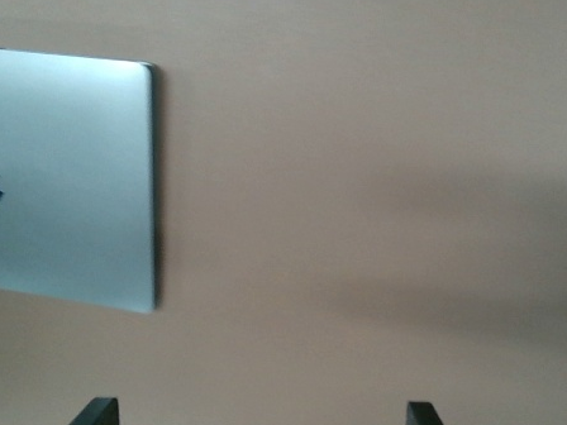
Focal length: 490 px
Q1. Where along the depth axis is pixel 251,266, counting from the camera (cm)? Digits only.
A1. 41.3

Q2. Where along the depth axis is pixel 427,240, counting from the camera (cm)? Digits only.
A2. 38.0

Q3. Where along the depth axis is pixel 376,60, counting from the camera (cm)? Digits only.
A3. 35.4

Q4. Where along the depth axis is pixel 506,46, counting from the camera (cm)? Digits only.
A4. 33.5

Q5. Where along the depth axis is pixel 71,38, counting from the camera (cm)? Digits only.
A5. 39.1

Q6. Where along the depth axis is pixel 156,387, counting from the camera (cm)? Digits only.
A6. 46.4

